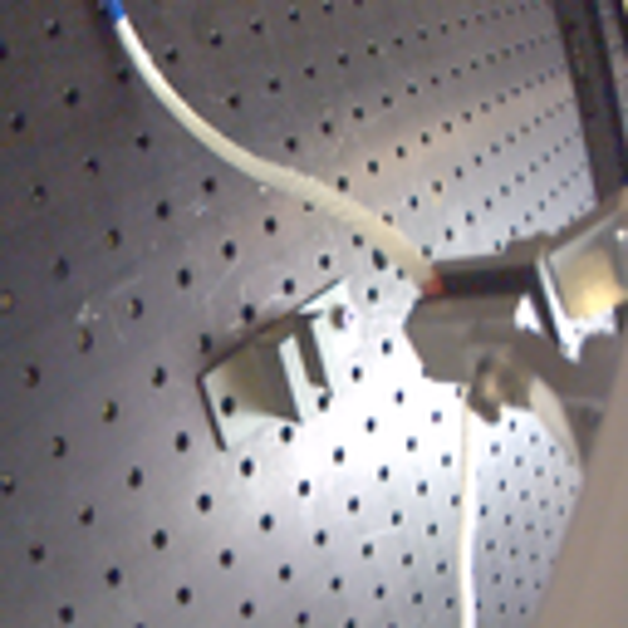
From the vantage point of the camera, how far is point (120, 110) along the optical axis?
0.204m

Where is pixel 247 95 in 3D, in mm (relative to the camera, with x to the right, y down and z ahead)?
(-34, -81, 240)

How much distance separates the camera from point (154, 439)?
21.5 cm

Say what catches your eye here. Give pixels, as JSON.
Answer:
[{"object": "cable", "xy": [272, 179]}]

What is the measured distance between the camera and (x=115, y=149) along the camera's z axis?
20.4 cm

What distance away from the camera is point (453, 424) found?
32.7 centimetres

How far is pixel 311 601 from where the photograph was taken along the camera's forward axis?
0.263 m

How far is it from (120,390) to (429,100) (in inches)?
8.91

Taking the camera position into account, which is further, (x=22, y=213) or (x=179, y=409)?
(x=179, y=409)

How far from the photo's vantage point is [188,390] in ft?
0.737

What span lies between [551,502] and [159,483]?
33.9 cm

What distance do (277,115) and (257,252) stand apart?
54 mm

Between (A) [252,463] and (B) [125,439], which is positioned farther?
(A) [252,463]

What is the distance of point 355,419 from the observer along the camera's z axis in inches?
10.97

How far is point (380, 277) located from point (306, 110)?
0.081 meters

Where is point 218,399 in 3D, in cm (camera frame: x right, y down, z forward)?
(-4.5, 2.8, 22.8)

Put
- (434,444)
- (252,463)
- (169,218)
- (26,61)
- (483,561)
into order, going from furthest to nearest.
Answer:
(483,561) → (434,444) → (252,463) → (169,218) → (26,61)

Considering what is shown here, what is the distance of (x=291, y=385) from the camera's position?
0.221 meters
